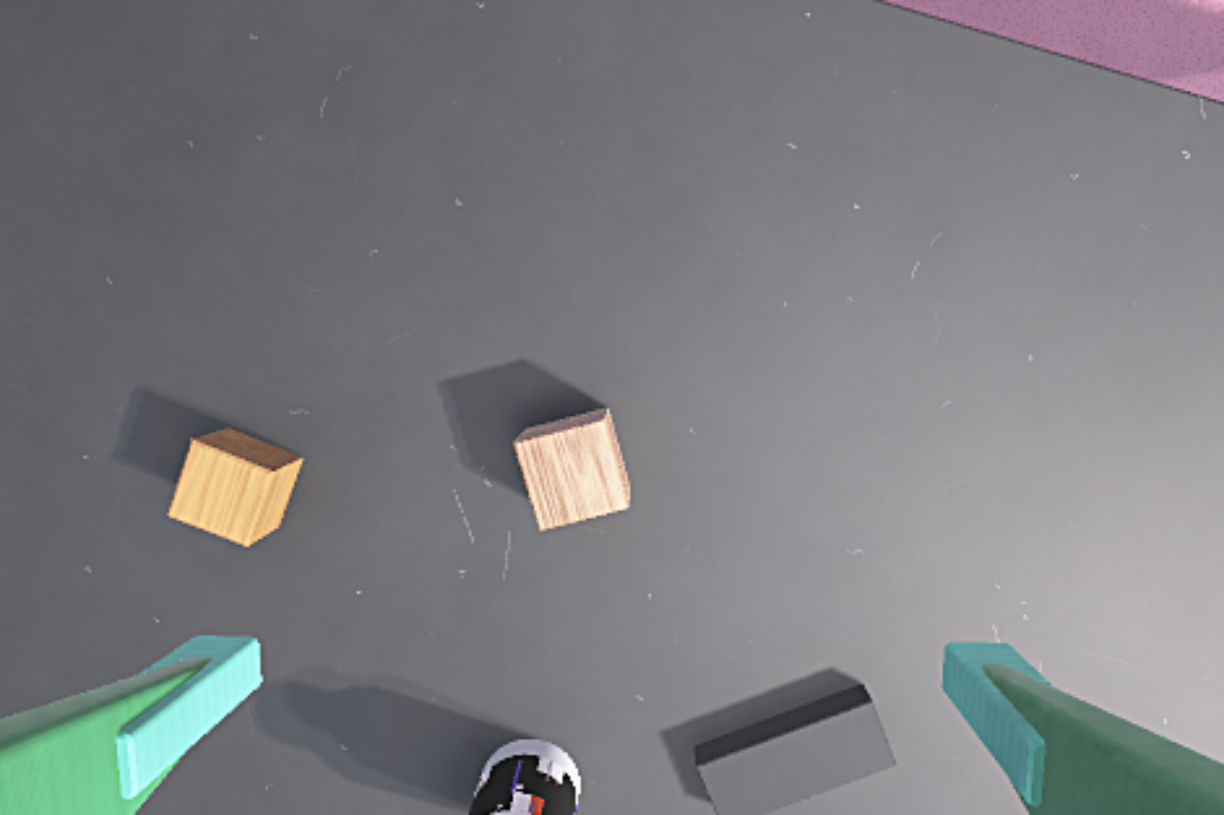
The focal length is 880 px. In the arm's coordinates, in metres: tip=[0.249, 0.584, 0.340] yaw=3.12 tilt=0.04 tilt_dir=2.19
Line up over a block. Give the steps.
Block: pixel (792, 756)
Going straight down, the gripper lands at: (631, 422)
Offset right in the image ~ 0.076 m
Offset up in the image ~ -0.156 m
Image right, in the arm's axes = (cos(yaw), sin(yaw)) = (cos(3.12), sin(3.12)) = (-1.000, 0.022)
Image up, in the arm's axes = (-sin(yaw), cos(yaw)) = (-0.022, -1.000)
Move = offset right * image right + offset up * image up = 0.076 * (-1.000, 0.022) + (-0.156) * (-0.022, -1.000) = (-0.073, 0.158) m
Target = tip + move = (0.249, 0.584) + (-0.073, 0.158) = (0.176, 0.742) m
Distance to move = sqrt((-0.073)**2 + 0.158**2) = 0.174 m
Lined up to begin with (within 0.02 m)? 0.174 >= 0.02, so no
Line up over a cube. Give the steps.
Cube: pixel (574, 469)
Going straight down, the gripper lands at: (631, 422)
Offset right in the image ~ -0.024 m
Offset up in the image ~ -0.015 m
Image right, in the arm's axes = (cos(yaw), sin(yaw)) = (cos(3.12), sin(3.12)) = (-1.000, 0.022)
Image up, in the arm's axes = (-sin(yaw), cos(yaw)) = (-0.022, -1.000)
Move = offset right * image right + offset up * image up = -0.024 * (-1.000, 0.022) + (-0.015) * (-0.022, -1.000) = (0.024, 0.014) m
Target = tip + move = (0.249, 0.584) + (0.024, 0.014) = (0.273, 0.598) m
Distance to move = sqrt(0.024**2 + 0.014**2) = 0.028 m
Lined up to begin with (within 0.02 m)? 0.028 >= 0.02, so no
